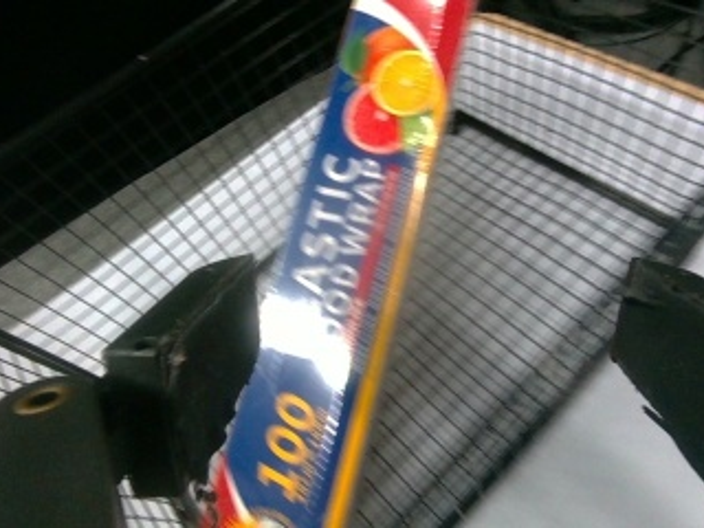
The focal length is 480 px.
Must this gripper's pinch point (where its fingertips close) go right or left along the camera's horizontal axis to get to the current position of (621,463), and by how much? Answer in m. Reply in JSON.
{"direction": "right", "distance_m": 0.114}

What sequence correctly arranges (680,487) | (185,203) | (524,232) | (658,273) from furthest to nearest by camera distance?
(185,203)
(524,232)
(680,487)
(658,273)

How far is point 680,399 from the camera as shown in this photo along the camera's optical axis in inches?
2.91

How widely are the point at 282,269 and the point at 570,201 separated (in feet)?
0.69

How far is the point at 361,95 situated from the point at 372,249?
6.4cm

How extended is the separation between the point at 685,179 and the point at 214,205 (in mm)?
337

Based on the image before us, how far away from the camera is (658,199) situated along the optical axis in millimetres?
289

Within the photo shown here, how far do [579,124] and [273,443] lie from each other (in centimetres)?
30.1

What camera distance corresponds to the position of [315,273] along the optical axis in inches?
7.58

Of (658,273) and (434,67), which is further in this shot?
(434,67)

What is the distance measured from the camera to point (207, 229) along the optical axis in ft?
1.24

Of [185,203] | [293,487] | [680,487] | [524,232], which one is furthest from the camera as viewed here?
[185,203]

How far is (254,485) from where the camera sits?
7.20 inches

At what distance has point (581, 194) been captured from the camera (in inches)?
12.16

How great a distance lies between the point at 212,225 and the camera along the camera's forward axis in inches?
15.00

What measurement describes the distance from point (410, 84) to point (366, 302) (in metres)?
0.09

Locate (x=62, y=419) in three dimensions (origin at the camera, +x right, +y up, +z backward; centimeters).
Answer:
(-3.5, -1.9, -6.0)

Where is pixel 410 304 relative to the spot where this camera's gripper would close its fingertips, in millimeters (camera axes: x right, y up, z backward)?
(20, -19, -190)

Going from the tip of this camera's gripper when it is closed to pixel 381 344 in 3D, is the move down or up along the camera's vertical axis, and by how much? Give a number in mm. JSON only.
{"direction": "down", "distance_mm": 25}

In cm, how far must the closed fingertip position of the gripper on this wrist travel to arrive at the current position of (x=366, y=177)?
9.2

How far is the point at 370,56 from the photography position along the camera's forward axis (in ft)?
0.64

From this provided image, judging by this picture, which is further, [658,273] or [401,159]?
[401,159]

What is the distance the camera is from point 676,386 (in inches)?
2.93

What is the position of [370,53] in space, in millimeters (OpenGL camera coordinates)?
(8, 87, -196)

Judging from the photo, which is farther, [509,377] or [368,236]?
[509,377]

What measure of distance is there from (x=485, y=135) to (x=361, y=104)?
19.4 cm

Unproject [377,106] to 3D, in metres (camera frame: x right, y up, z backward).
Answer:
(0.011, 0.064, -0.194)
